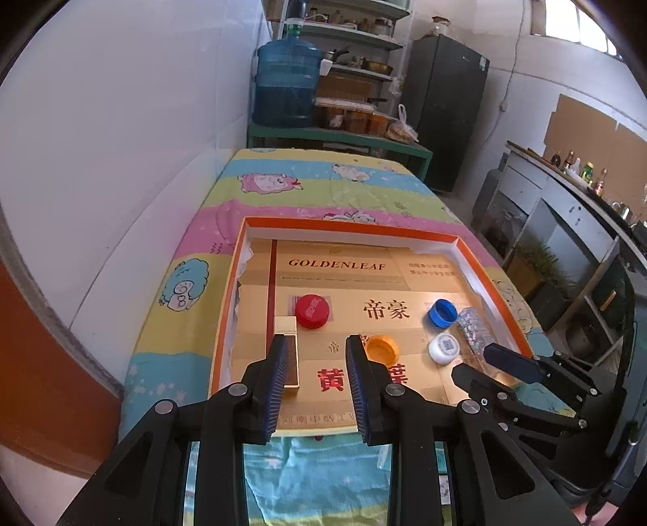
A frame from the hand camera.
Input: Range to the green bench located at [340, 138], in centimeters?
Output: 90.0 centimeters
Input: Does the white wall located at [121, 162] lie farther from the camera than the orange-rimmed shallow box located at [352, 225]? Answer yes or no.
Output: No
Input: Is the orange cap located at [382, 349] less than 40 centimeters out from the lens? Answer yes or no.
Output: Yes
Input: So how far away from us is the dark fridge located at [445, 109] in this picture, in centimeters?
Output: 151.2 centimeters
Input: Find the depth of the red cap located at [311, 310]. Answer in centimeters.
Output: 21.1 centimeters
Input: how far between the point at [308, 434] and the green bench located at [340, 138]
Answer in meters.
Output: 1.019 meters
